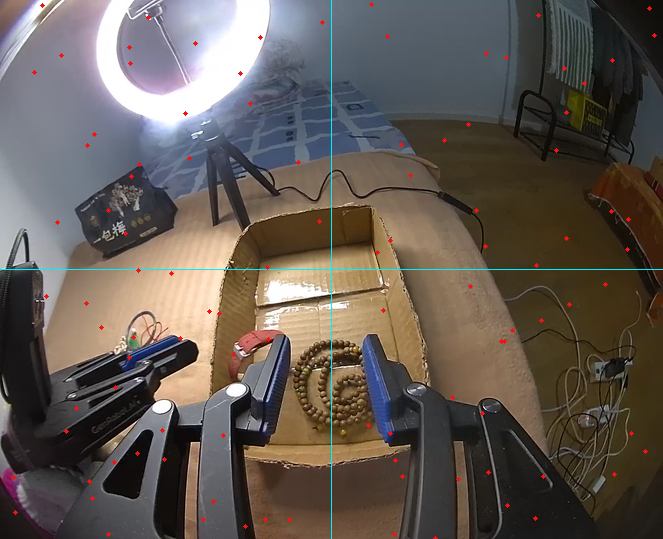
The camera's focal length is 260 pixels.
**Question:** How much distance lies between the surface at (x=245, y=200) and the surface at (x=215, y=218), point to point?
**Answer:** About 0.071 m

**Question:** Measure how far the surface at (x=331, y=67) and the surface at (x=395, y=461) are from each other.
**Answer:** About 1.652 m

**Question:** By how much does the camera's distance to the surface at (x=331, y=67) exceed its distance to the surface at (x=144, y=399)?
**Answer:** About 1.013 m

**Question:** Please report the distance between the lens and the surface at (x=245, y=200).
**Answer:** About 0.461 m

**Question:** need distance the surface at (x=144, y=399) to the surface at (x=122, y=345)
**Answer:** About 0.313 m

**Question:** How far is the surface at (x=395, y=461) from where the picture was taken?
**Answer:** About 0.183 m

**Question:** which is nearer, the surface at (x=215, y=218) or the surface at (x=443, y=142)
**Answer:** The surface at (x=215, y=218)

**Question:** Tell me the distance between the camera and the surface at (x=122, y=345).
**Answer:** About 0.300 m

